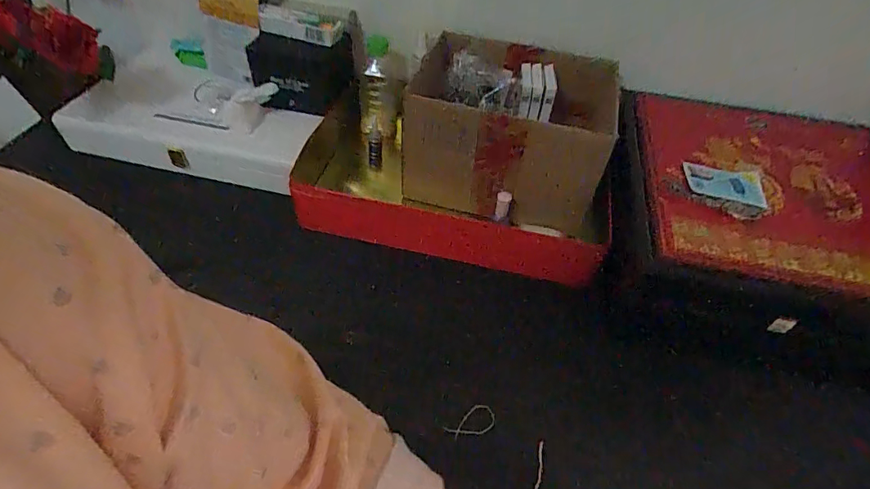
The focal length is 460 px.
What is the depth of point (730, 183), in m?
0.564
